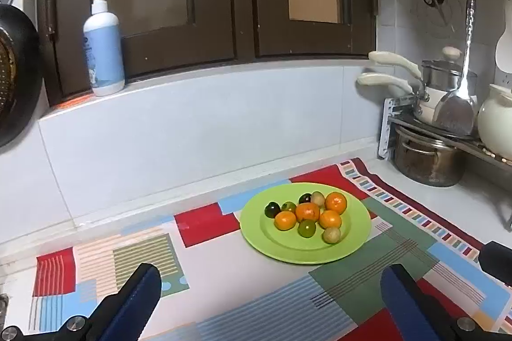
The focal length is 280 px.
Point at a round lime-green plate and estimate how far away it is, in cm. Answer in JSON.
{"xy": [345, 243], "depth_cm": 40.5}
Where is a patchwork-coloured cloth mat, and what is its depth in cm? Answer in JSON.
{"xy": [256, 337], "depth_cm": 28.8}
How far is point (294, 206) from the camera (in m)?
0.47
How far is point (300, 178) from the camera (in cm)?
57.3
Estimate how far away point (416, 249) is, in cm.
39.6
